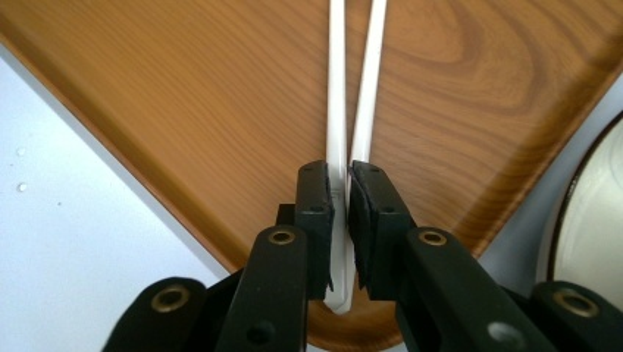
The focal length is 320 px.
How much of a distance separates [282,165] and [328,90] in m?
0.035

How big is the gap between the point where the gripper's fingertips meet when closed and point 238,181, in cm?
3.8

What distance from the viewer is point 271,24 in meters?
0.137

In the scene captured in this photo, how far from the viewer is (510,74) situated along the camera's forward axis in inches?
5.15

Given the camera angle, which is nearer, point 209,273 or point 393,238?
point 393,238

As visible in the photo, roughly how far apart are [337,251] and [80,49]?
0.138m

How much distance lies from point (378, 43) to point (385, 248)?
0.298ft

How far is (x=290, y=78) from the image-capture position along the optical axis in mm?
132

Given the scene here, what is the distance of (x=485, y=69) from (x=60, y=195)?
178mm

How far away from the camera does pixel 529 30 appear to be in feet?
0.443

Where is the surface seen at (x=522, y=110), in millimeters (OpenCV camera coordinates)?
(85, -26, 127)

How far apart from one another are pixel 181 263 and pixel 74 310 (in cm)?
4.2

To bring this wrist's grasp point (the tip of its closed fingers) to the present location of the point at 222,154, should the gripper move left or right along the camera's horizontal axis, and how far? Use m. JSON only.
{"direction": "left", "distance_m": 0.043}

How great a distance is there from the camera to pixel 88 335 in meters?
0.114

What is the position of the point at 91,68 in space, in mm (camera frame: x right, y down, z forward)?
(-92, -45, 134)

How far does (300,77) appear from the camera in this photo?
0.132 metres

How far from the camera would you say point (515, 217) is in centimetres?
12.3

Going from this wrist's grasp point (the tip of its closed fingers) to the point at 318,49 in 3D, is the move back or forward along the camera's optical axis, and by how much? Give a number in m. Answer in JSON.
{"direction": "forward", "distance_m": 0.022}

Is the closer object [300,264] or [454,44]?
[300,264]

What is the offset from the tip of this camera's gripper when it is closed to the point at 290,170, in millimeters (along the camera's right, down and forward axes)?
(-17, -8, 11)

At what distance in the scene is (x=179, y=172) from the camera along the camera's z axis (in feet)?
0.406

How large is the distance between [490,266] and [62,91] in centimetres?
18.1

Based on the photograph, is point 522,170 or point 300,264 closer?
point 300,264

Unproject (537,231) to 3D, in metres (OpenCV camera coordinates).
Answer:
(0.087, 0.021, 0.122)

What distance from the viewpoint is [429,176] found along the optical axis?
122mm
